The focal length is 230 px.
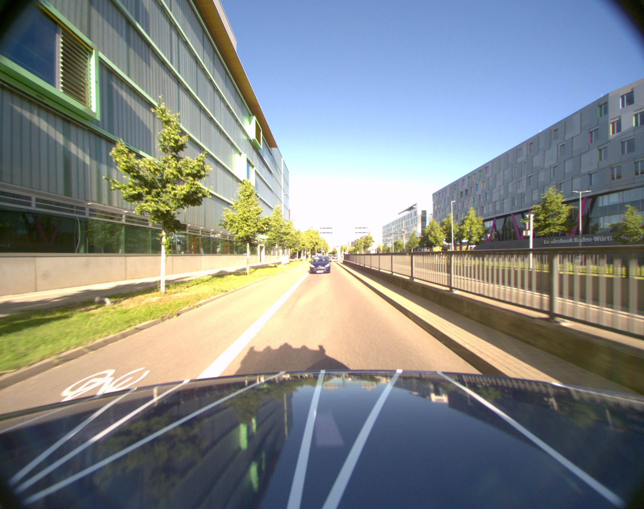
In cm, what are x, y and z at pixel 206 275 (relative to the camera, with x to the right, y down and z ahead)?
(-864, 137, 1667)

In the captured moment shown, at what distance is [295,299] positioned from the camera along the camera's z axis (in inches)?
337

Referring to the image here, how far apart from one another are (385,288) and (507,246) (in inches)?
2613

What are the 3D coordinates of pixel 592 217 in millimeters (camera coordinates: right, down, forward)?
(48316, -7135, 40587)

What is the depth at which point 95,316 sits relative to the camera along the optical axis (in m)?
6.12

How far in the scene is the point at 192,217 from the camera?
1844cm

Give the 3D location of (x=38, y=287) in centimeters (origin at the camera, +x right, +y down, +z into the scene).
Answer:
(-1079, 115, 858)

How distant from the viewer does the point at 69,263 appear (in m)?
9.59

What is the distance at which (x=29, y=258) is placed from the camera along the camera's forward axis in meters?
8.31

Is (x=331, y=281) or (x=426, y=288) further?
(x=331, y=281)

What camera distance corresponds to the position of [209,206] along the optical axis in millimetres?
21206

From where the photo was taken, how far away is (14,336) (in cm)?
451

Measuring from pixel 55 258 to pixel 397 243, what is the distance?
64448mm

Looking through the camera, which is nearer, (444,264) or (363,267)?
(444,264)

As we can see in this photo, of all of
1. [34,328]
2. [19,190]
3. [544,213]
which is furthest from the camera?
[544,213]

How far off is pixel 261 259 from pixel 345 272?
76.8 feet

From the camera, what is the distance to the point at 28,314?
5.98 metres

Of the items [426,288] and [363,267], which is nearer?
[426,288]

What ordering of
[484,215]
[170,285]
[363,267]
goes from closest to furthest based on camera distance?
1. [170,285]
2. [363,267]
3. [484,215]

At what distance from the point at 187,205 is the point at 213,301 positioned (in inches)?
148

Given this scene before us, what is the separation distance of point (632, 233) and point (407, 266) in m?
37.3

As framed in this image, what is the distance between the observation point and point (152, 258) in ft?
46.4

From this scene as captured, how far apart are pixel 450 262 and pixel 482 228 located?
61.4 m
